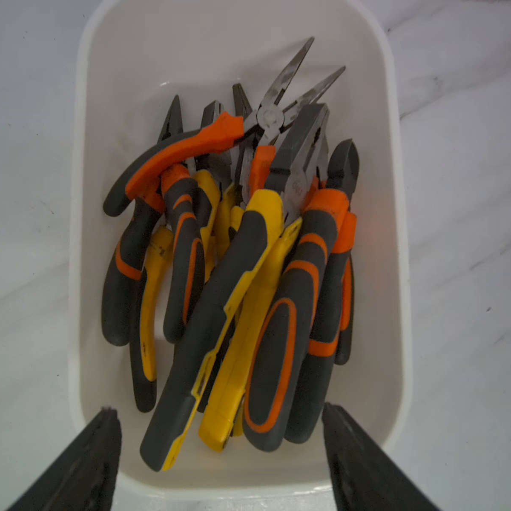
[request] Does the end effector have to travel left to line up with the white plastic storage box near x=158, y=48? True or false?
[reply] true
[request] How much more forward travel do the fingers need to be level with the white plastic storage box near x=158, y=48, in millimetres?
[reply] ~157 mm
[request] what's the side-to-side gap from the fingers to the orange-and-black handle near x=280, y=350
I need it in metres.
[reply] 0.029 m to the right
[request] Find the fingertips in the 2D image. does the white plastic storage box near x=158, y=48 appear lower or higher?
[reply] higher
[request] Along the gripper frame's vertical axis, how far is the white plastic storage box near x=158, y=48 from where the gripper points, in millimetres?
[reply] 116 mm up
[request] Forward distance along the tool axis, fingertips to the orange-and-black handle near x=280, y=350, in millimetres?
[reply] ~32 mm
